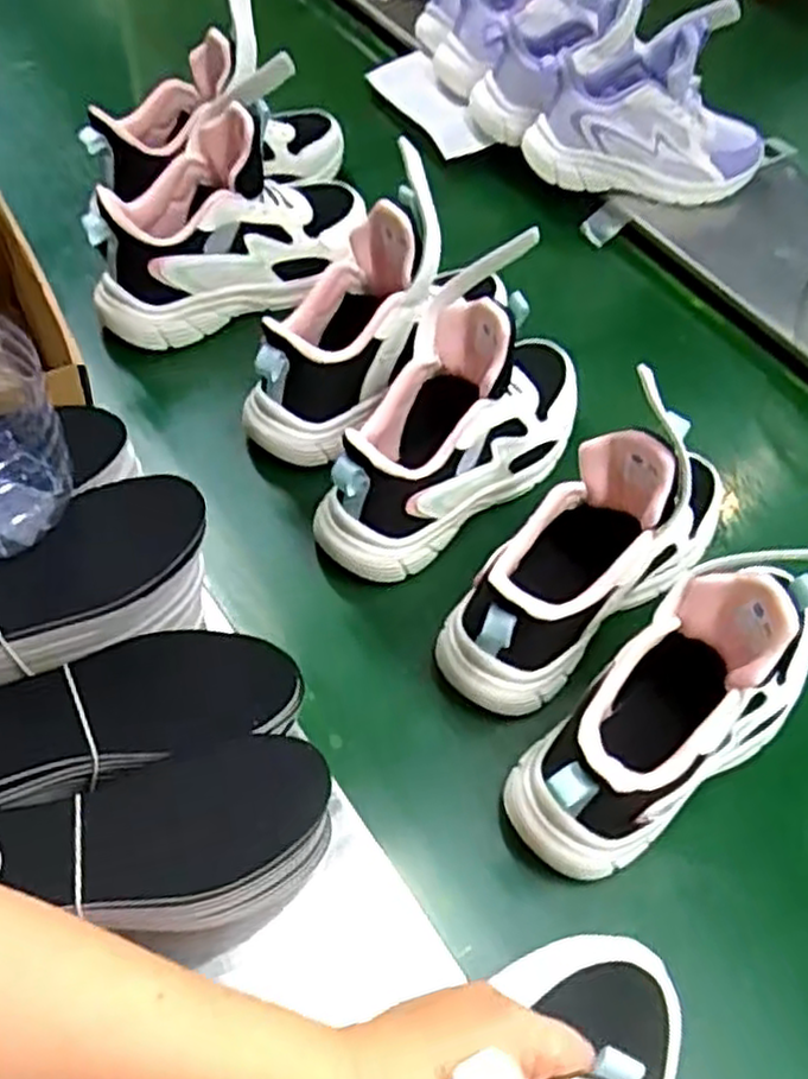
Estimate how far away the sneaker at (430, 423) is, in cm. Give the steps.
Edges: (537, 338), (354, 577)
Real size parallel to the image plane ≈ 21.8 cm
Size in pixels = √((537 − 354)² + (577 − 338)²) = 301 px
Focal length ≈ 850 px
Depth = focal length × real size / size in pixels = 850 × 21.8 / 301 = 61.6 cm
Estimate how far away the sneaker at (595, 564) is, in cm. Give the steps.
Edges: (688, 424), (469, 703)
Real size parallel to the image plane ≈ 22.6 cm
Size in pixels = √((688 − 469)² + (703 − 424)²) = 355 px
Depth = focal length × real size / size in pixels = 850 × 22.6 / 355 = 54.1 cm
